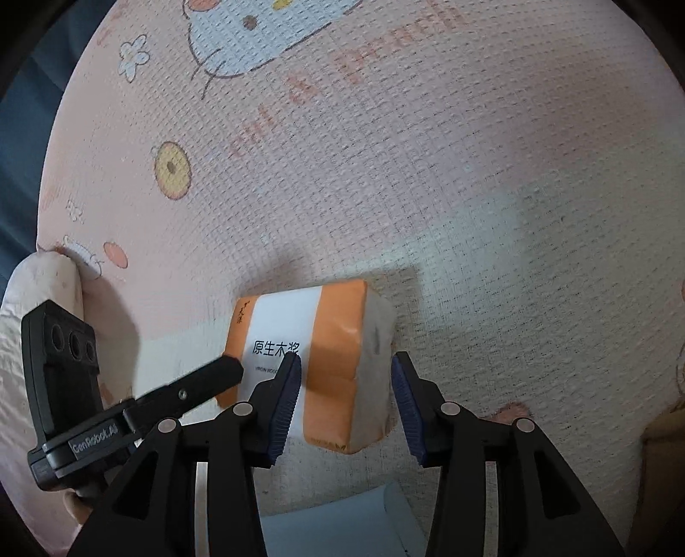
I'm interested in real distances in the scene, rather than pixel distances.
Q: Find the distance between the spot at x=313, y=308 and the spot at x=381, y=453.
A: 110 millimeters
Q: So is the spot at x=488, y=300 further from the camera than 100 millimeters, would you say? Yes or no?
A: yes
Q: From the viewpoint of this shot, is the spot at x=330, y=426 under 300 millimeters away? Yes or no?
A: yes
Q: Camera distance of the spot at x=489, y=142?
A: 137 millimeters
Q: Guess how far the spot at x=313, y=308 is from the lens.
A: 153 millimeters
Q: the depth at the spot at x=381, y=453?
A: 152 millimeters
Q: dist the spot at x=369, y=363 to the spot at x=330, y=426?
A: 40 millimeters
